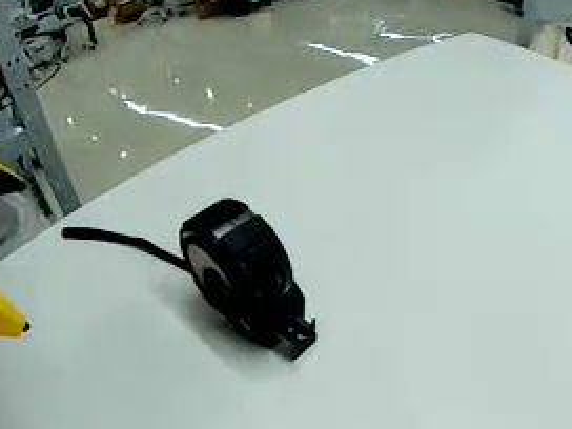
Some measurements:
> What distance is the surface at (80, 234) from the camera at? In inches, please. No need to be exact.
17 in
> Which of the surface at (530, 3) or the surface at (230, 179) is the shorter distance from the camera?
the surface at (230, 179)
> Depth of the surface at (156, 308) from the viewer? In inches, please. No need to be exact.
13 in
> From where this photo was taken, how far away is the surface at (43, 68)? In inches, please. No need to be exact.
148 in
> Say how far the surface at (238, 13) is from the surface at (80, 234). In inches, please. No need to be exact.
178 in
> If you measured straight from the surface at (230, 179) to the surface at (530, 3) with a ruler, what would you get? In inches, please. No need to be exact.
58 in
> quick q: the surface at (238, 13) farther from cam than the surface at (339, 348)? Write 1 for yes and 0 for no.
1
